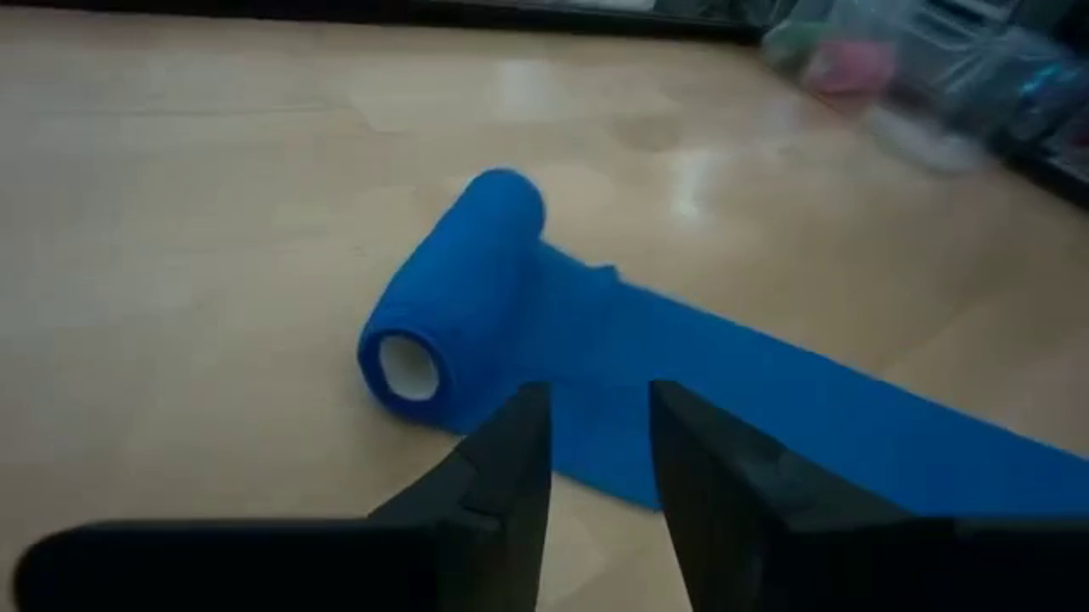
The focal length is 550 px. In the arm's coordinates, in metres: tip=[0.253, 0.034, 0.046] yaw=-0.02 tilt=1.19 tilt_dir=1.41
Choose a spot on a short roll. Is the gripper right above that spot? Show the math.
Short roll: at (446, 315)
Where the gripper would land: (510, 535)
Error right in the picture ≈ -0.031 m
Error up in the picture ≈ 0.040 m
Picture right, in the arm's axes = (cos(yaw), sin(yaw)) = (cos(-0.02), sin(-0.02)) = (1.000, -0.020)
Picture up, in the arm's axes = (-sin(yaw), cos(yaw)) = (0.020, 1.000)
Move = error right * picture right + error up * picture up = -0.031 * (1.000, -0.020) + 0.040 * (0.020, 1.000) = (-0.030, 0.041) m
Target = tip + move = (0.253, 0.034) + (-0.030, 0.041) = (0.223, 0.075) m
Distance to move = sqrt((-0.030)^2 + 0.041^2) = 0.051 m
Lined up (within 0.02 m)? 0.051 >= 0.02, so no
